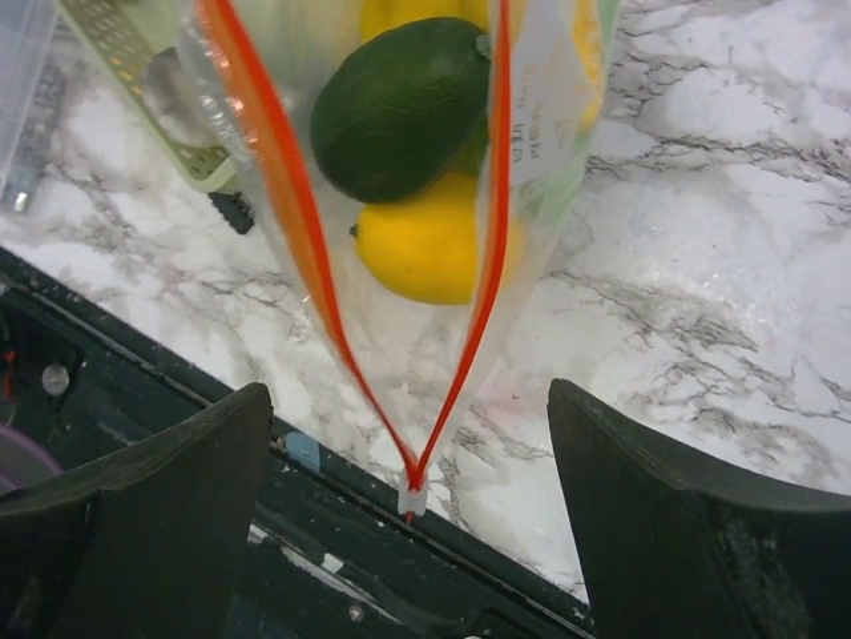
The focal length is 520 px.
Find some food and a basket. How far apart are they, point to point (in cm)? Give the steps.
Food: pixel (418, 246), depth ≈ 23.3 cm
Basket: pixel (125, 32), depth ≈ 40.9 cm
Difference in the image plane ≈ 30.6 cm
Depth difference = 40.9 - 23.3 = 17.6 cm
Straight-line distance = √(difference in the image plane² + depth difference²) = √(30.6² + 17.6²) = 35.3 cm
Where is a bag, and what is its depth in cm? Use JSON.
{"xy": [418, 276], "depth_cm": 24.0}
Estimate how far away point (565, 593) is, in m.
0.366
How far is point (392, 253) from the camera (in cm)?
23.8
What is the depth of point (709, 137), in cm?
32.9
